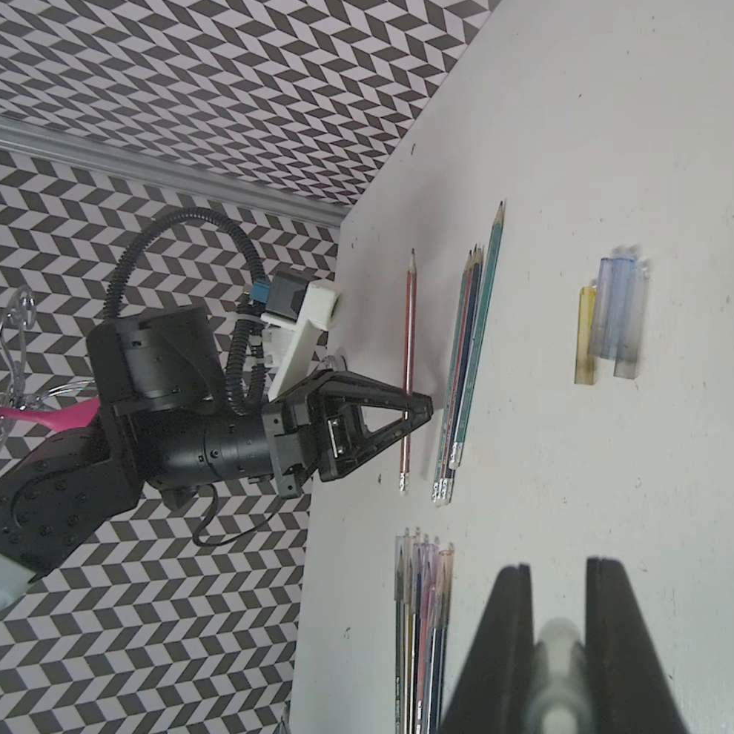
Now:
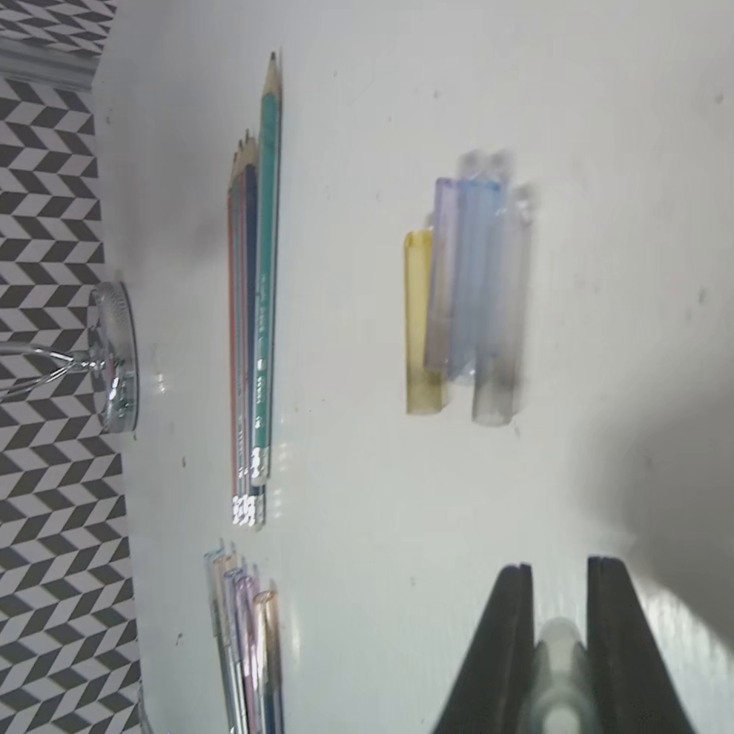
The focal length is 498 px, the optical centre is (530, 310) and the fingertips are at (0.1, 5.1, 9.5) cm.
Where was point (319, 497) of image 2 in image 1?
[498, 464]
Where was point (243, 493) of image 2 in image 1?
[441, 477]
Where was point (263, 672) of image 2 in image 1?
[438, 614]
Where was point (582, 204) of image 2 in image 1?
[675, 266]
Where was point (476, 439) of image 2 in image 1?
[612, 392]
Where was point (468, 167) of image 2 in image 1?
[616, 253]
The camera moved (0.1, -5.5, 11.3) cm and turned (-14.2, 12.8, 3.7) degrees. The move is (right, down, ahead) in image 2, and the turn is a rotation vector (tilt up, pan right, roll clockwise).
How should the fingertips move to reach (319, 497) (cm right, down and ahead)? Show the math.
Same point in image 1: (498, 464)
Lens distortion: small
Without the rotation = (498, 464) rotated by (14.2, -12.8, -3.7) degrees = (393, 344)
Disparity in y = 344 - 497 = -153 px
Pixels from centre = 344 - 310 = 34 px
Depth = (focal length * move down - pixels from centre * move ahead) / disparity = (498 * (-5.5) - 34 * 11.3) / (-153) = (-2739 - 384.2) / (-153) = -3123.2 / (-153) = 20.4 cm
Right of the camera ~ -8.8 cm
Down from the camera ~ 7.2 cm
Offset = (right, down, depth) - fingertips = (-8.8, 7.2, 20.4) - (0.1, 5.1, 9.5) = (-8.9, 2.1, 10.9) cm
Between the fingers? no
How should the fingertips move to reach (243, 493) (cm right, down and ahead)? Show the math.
Same point in image 1: (441, 477)
Lens distortion: small
Without the rotation = (441, 477) rotated by (14.2, -12.8, -3.7) degrees = (335, 363)
Disparity in y = 363 - 493 = -130 px
Pixels from centre = 363 - 310 = 53 px
Depth = (focal length * move down - pixels from centre * move ahead) / disparity = (498 * (-5.5) - 53 * 11.3) / (-130) = (-2739 - 598.9) / (-130) = -3337.9 / (-130) = 25.7 cm
Right of the camera ~ -15.0 cm
Down from the camera ~ 8.9 cm
Offset = (right, down, depth) - fingertips = (-15.0, 8.9, 25.7) - (0.1, 5.1, 9.5) = (-15.1, 3.8, 16.2) cm
Between the fingers? no
